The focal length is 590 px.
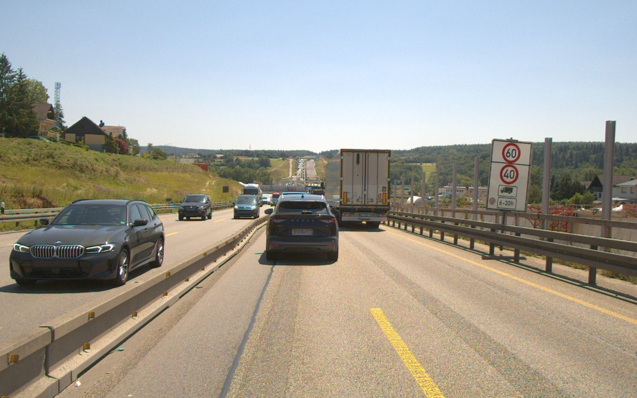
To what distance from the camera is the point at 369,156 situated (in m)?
30.2

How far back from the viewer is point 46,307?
8203mm

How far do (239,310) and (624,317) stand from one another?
527 centimetres

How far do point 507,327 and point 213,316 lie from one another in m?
3.73

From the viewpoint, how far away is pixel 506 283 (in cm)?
1132

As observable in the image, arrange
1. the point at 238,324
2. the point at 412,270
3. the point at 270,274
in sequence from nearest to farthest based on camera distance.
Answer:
the point at 238,324 < the point at 270,274 < the point at 412,270

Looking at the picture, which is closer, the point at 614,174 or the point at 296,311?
the point at 296,311

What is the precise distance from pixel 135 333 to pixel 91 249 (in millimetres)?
4443

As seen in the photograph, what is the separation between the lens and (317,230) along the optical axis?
1371 cm

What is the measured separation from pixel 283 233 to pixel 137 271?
147 inches

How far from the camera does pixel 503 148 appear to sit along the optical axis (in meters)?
17.4

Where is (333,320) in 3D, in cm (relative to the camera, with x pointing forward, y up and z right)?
(758, -148, 19)

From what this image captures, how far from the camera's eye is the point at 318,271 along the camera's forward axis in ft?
41.8

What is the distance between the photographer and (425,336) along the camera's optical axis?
6.80m

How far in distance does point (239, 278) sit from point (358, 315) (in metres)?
3.97

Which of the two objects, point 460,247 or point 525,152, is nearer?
point 525,152

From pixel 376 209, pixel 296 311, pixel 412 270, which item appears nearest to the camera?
pixel 296 311

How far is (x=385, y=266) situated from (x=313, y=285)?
12.1 ft

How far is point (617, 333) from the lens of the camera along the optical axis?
7.13 metres

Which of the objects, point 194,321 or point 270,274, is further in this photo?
point 270,274

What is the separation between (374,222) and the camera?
1291 inches

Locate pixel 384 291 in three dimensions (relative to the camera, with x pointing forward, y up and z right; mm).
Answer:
(10060, -1497, 1123)

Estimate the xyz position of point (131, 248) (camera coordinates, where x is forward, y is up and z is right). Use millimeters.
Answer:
(10869, -871, -3459)
